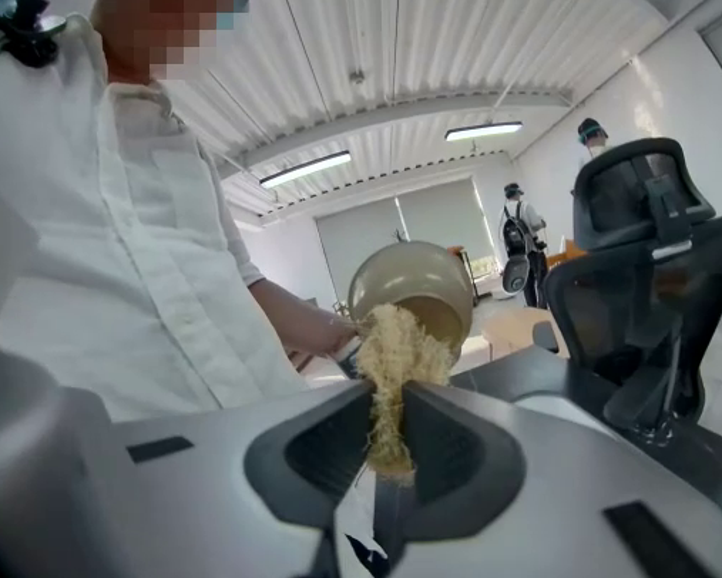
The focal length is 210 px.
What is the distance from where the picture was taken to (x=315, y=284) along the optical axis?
4.00 m

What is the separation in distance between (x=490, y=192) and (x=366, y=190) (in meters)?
2.37

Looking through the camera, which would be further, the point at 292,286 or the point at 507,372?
the point at 292,286

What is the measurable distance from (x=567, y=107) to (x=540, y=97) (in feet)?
1.61

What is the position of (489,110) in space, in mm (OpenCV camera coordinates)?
(1440, -2109, 1753)

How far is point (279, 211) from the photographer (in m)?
3.90

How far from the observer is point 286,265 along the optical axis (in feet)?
13.19

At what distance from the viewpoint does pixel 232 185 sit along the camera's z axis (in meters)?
2.64

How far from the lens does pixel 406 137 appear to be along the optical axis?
2.53 metres

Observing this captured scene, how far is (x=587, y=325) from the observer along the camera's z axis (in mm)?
318

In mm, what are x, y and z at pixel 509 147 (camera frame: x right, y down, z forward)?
(2812, -2771, 3053)

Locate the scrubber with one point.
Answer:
(390,368)

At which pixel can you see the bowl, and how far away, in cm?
[415, 285], 14.0 cm

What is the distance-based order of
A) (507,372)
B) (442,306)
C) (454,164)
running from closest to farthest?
(442,306)
(507,372)
(454,164)

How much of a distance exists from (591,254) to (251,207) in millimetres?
4221

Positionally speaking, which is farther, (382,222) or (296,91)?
(382,222)

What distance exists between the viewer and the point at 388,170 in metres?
3.48

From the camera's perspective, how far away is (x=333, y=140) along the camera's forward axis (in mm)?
2058

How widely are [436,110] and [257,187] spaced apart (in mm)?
2641
